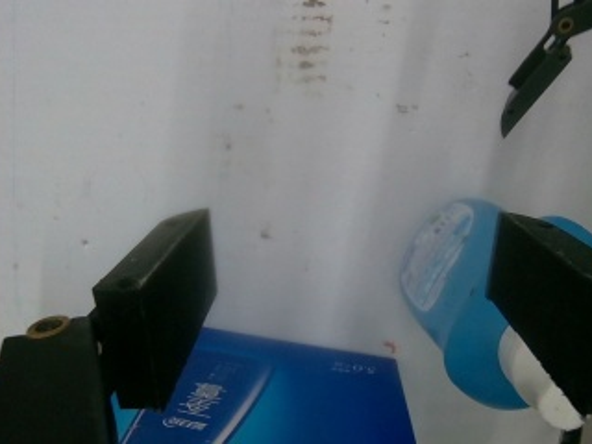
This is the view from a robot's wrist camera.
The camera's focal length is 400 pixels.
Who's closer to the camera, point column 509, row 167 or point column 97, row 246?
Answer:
Point column 509, row 167.
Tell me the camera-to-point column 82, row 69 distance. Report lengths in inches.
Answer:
~12.9 inches.
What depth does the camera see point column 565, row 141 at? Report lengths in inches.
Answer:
~11.4 inches.
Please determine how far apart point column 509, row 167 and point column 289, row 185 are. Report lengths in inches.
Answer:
~6.6 inches.
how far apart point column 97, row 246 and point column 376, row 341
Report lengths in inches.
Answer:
~9.7 inches.
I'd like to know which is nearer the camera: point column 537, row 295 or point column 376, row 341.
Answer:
Point column 537, row 295.
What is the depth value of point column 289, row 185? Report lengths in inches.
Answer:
~12.5 inches.
